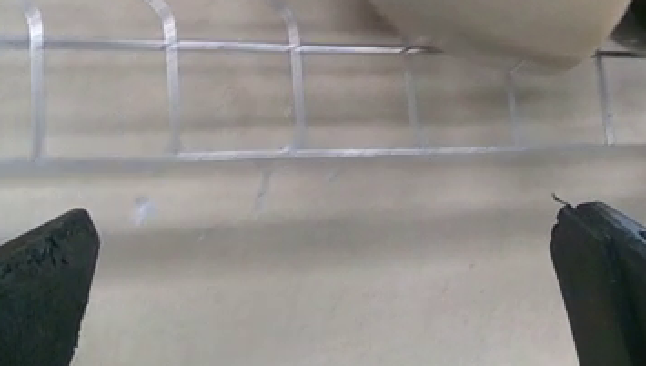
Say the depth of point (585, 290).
14.1 centimeters, roughly.
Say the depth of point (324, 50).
29.9 centimeters, roughly.
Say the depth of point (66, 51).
27.5 centimeters, roughly.
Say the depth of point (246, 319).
28.5 centimeters, roughly.
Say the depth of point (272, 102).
29.4 centimeters, roughly.
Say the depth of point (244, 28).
29.3 centimeters, roughly.
